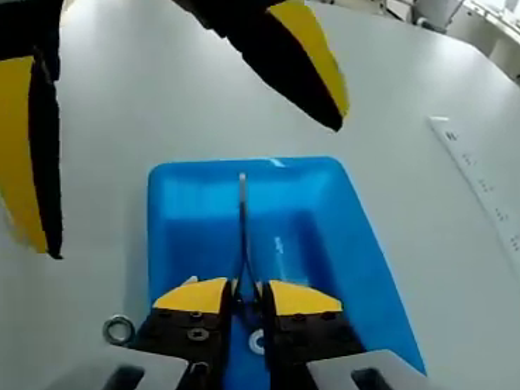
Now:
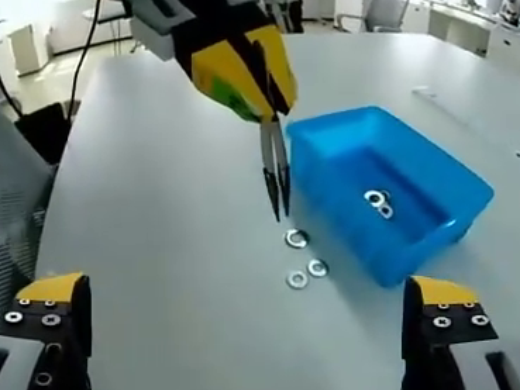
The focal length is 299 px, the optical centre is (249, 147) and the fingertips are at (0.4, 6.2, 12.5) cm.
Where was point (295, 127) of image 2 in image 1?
[159, 172]
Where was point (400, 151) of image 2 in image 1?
[337, 230]
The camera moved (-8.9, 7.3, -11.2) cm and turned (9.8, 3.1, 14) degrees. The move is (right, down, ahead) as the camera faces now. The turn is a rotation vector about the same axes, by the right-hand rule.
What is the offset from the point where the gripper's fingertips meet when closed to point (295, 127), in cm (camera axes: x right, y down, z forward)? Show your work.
In image 1: (159, 172)
Lens distortion: small
Without the rotation = (159, 172) rotated by (-9.8, -3.1, -14) degrees = (153, 250)
Disparity in x = 153 - 295 = -142 px
Pixels from centre = 153 - 249 = -96 px
Depth = (focal length · move right - pixels from centre · move ahead) / disparity = (299 · (-8.9) - (-96) · (-11.2)) / (-142) = (-2661.1 - 1075.2) / (-142) = -3736.3 / (-142) = 26.3 cm
Right of the camera = (x - centre x) · depth / focal length = (295 - 249) · 26.3 / 299 = 4.0 cm
Down from the camera = (y - centre y) · depth / focal length = (127 - 147) · 26.3 / 299 = -1.8 cm
Offset = (right, down, depth) - fingertips = (4.0, -1.8, 26.3) - (0.4, 6.2, 12.5) = (3.6, -8.0, 13.8) cm
Is that point where the fingertips would close? no
